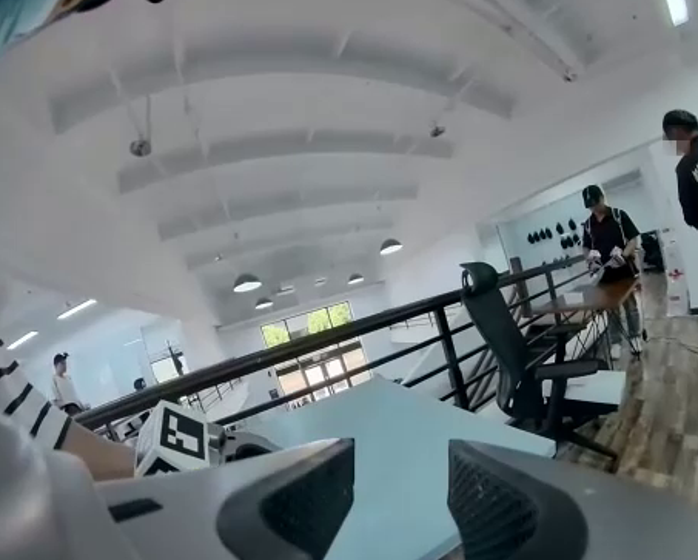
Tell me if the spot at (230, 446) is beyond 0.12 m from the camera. Yes.
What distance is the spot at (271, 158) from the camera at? 3.57 m.
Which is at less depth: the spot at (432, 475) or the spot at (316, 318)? The spot at (432, 475).
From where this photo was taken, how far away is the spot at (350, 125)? 3.40 m.
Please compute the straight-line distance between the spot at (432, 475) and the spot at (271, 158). 4.20 m.
